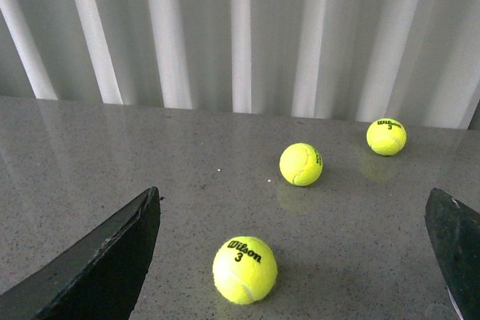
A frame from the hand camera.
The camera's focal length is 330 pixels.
gap between jaw tips and the ball at (245, 266)?
25.1 cm
